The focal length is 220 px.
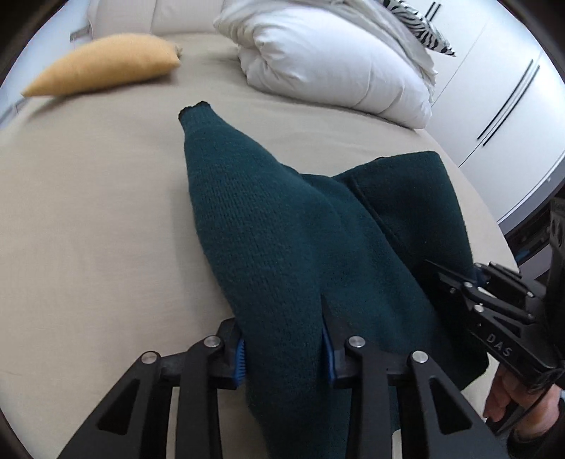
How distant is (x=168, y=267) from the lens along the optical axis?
160 mm

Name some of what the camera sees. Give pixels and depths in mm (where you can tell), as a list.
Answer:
- teal knit garment (282, 229): 108 mm
- bed (88, 212)

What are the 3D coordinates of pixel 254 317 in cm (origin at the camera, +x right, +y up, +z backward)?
(-1.3, -3.4, -9.3)

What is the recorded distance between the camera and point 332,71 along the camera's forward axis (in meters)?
0.33

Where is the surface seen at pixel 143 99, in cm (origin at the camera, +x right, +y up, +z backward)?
(-25.9, 26.9, -27.3)

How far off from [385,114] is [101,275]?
70.9 centimetres

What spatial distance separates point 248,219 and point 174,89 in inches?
16.61

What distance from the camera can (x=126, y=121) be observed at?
9.07 inches

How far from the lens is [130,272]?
0.15 meters

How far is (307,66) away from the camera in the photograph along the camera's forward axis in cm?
31.5

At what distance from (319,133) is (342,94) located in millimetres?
168

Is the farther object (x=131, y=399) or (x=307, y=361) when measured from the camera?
(x=307, y=361)

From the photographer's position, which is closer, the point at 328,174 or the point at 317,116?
the point at 328,174

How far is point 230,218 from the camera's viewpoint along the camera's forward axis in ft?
0.34

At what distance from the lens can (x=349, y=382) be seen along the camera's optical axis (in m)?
0.07

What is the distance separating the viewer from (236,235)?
0.10 metres

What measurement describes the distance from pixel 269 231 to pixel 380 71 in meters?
0.51

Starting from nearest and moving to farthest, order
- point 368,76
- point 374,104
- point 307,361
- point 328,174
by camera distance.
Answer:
point 307,361 < point 328,174 < point 368,76 < point 374,104
